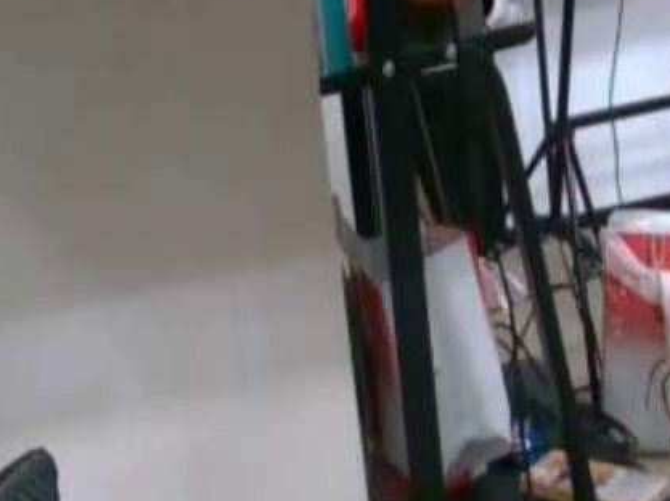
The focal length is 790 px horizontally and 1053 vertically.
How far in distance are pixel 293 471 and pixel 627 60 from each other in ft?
8.003

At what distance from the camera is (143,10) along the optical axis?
2.504 feet

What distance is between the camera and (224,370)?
817 mm

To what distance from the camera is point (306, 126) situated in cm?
79.6

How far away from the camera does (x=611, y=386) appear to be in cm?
137.3

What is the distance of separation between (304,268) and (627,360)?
0.768 metres

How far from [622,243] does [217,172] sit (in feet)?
2.710

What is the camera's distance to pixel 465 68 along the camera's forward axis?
0.942m

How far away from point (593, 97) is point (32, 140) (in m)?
2.502

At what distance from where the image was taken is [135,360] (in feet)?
2.640

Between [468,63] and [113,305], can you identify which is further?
[468,63]

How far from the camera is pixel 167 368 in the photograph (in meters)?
0.809

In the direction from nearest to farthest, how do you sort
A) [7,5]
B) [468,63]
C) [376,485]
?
[7,5], [468,63], [376,485]

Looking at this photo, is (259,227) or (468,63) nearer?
(259,227)

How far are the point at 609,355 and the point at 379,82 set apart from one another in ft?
2.242

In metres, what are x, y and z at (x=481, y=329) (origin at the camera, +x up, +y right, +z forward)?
(-0.086, 0.204, 1.095)

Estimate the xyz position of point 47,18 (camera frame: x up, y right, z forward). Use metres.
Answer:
(0.162, -0.270, 0.754)

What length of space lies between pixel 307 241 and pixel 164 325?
16.0 cm

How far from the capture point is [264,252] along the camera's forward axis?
805 mm

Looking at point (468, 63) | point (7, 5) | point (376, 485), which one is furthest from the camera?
point (376, 485)

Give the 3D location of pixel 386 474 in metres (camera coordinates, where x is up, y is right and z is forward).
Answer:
(-0.246, 0.077, 1.123)

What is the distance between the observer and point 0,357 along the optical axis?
791mm
